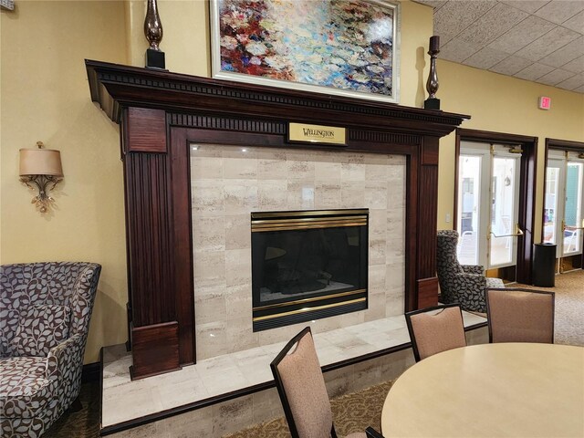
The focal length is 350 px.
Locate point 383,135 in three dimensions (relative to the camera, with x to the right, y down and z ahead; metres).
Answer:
(0.83, -0.75, 3.14)

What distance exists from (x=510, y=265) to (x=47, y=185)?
606 centimetres

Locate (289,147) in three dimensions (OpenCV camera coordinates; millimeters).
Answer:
(-18, -568, 2768)

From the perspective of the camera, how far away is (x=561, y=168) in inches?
237

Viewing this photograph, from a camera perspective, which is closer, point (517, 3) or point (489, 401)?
point (489, 401)

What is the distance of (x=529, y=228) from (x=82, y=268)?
591 cm

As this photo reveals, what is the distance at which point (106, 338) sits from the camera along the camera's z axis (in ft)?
9.43

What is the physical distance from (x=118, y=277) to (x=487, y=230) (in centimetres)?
482

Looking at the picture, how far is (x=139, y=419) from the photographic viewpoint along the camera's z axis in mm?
1903

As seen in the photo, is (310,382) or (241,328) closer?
(310,382)

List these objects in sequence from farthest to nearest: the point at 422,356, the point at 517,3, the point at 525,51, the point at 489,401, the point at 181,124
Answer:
the point at 525,51
the point at 517,3
the point at 181,124
the point at 422,356
the point at 489,401

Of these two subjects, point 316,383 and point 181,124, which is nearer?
point 316,383

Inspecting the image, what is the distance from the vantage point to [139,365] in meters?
2.30

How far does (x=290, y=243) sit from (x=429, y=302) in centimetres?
165

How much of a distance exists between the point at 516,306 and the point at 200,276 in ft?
7.03

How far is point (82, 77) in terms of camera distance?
8.75 ft

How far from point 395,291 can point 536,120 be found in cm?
391

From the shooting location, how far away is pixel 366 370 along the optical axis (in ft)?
8.57

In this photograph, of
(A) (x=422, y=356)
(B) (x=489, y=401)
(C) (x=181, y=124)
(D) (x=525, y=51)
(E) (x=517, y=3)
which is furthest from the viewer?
(D) (x=525, y=51)

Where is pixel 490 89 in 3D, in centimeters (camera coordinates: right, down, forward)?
(267, -174, 470)

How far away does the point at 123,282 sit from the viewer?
2900 millimetres

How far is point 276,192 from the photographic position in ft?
9.18

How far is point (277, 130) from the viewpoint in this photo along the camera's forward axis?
106 inches
